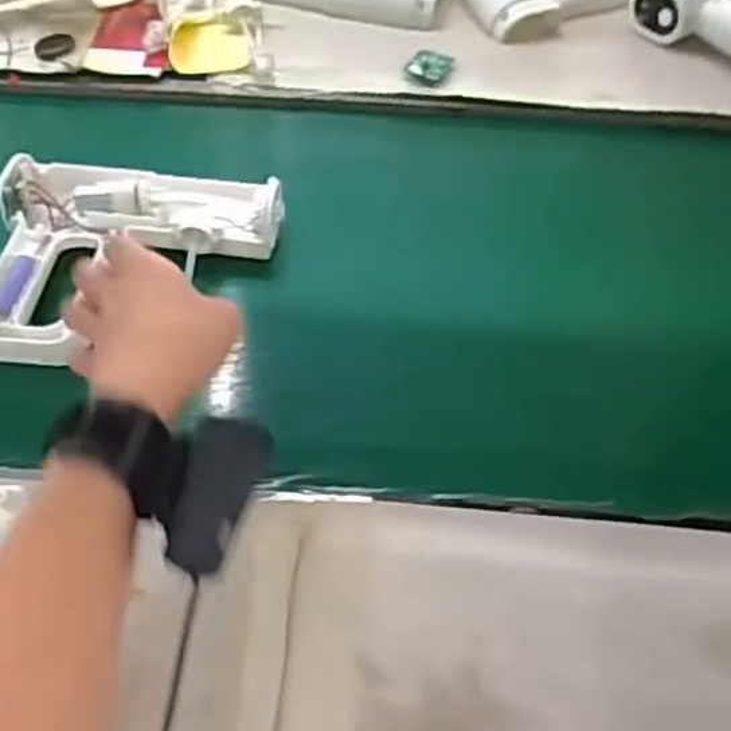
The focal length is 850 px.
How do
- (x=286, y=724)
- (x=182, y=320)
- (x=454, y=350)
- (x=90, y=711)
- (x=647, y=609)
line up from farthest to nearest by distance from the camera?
1. (x=454, y=350)
2. (x=647, y=609)
3. (x=286, y=724)
4. (x=182, y=320)
5. (x=90, y=711)

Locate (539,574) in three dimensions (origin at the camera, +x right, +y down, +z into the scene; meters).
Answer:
(0.103, 0.125, 0.506)

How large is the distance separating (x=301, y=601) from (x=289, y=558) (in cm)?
2.8

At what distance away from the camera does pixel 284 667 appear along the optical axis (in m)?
0.47

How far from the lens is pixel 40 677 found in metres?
0.32

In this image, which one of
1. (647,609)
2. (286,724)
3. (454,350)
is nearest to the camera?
(286,724)

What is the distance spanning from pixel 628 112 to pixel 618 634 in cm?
47.2

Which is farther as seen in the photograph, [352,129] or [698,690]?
[352,129]

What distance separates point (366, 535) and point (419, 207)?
34.4cm

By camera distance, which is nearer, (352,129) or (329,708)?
(329,708)

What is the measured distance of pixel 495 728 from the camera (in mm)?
454

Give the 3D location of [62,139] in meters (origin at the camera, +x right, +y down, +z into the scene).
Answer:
(-0.272, -0.200, 0.774)

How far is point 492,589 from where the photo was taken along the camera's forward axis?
0.50 metres

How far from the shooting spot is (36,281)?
2.069 ft

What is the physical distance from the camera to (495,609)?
49.2cm

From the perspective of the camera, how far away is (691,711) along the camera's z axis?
474 mm

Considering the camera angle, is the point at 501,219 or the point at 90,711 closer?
the point at 90,711

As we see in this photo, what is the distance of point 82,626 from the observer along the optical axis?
33.2 cm

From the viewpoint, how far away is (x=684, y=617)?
1.659ft

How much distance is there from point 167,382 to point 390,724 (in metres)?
0.23

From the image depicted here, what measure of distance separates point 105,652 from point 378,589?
0.630 ft

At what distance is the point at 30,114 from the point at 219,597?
1.653 ft

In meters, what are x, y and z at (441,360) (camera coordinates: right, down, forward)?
(0.063, -0.002, 0.738)
